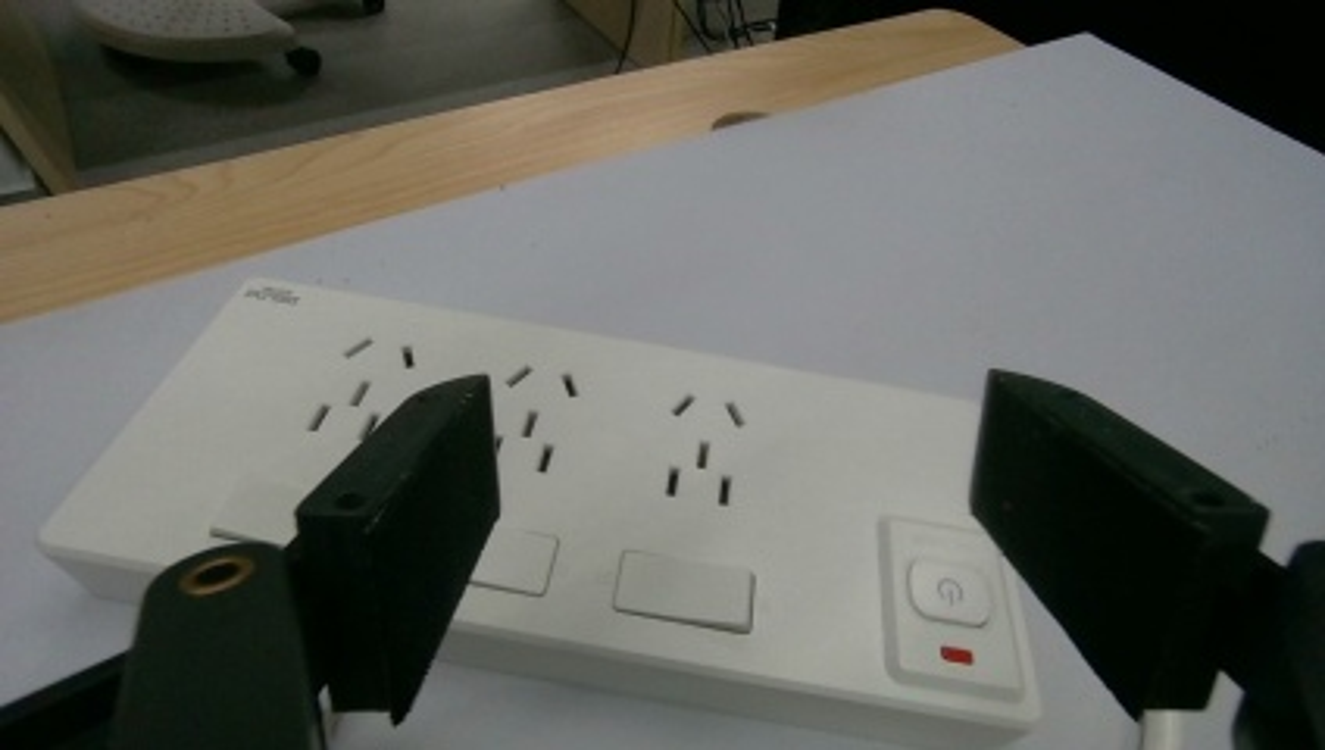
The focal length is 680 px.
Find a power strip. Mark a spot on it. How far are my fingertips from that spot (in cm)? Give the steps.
Where the fingertips would meet: at (721, 420), depth ≈ 11.4 cm
Power strip: at (742, 564), depth ≈ 15.2 cm
Forward = object depth - fingertip depth = 15.2 - 11.4 = 3.8 cm
Right of the fingertips ≈ 0.8 cm
Down from the fingertips ≈ 3.5 cm
Total distance = √(forward² + right² + down²) = √(3.8² + 0.8² + 3.5²) = 5.2 cm
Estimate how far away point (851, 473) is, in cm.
17.0
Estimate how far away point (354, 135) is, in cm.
31.8
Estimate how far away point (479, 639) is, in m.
0.140
